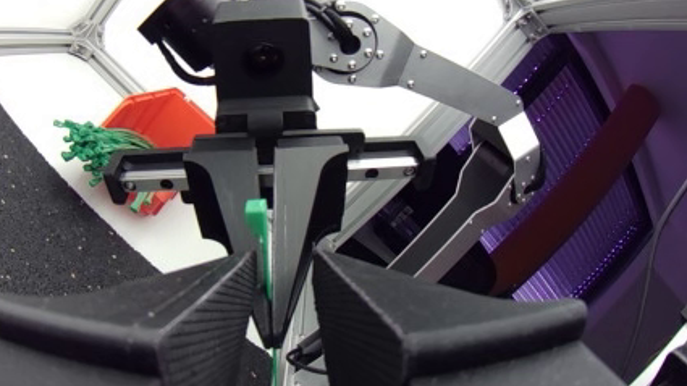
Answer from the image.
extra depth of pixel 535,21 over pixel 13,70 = 0.25 m.
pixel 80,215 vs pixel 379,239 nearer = Pixel 80,215.
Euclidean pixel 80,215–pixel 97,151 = 0.09 m.
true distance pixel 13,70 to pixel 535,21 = 1.03 m.
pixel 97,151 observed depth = 0.35 m.
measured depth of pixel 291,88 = 0.17 m.
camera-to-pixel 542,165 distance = 0.35 m.
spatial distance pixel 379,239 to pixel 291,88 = 1.41 m.
